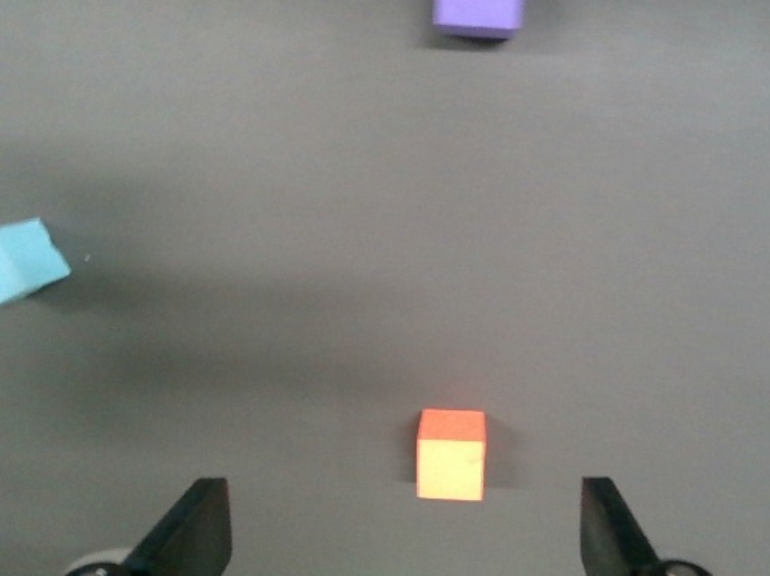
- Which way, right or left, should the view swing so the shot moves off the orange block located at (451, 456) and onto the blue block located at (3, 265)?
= left
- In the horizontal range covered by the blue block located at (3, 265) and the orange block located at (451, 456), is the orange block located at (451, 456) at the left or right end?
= right
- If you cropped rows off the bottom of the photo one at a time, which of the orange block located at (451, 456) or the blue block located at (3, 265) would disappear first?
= the orange block
